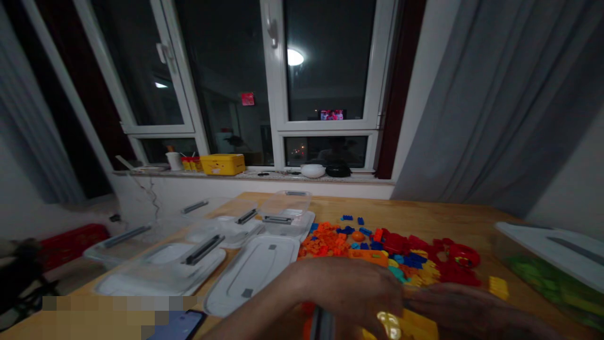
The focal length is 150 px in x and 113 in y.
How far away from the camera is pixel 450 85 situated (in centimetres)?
57.6

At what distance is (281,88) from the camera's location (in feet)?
2.747

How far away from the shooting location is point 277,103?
86.7 centimetres

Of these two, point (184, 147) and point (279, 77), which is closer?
point (279, 77)

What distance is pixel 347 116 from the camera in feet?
2.804

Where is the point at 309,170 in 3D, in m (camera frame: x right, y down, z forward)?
(0.016, -0.005, 0.851)

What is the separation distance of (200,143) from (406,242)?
51.80 inches

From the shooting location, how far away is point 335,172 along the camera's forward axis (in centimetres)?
83.6

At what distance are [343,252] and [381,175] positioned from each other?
546mm

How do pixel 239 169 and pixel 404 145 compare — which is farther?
pixel 239 169

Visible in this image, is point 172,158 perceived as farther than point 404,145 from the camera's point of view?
Yes

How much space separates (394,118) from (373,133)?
0.157m

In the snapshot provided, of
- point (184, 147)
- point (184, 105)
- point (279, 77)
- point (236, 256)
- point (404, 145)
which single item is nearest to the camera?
point (236, 256)

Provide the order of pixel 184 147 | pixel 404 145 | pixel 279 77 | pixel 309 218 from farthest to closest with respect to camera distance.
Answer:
pixel 184 147 > pixel 279 77 > pixel 404 145 > pixel 309 218

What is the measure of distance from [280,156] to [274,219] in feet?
2.007

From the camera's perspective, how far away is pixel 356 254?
1.341 ft

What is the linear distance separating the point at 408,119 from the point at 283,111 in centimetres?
64.1

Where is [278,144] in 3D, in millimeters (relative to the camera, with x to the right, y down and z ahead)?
(-175, -221, 960)

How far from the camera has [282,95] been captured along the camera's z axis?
2.793 ft

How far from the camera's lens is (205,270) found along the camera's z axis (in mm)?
380

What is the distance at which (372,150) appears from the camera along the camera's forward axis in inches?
34.56

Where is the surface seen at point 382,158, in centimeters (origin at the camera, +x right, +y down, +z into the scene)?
(38.8, -8.6, 77.0)

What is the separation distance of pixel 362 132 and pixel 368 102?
0.673 ft
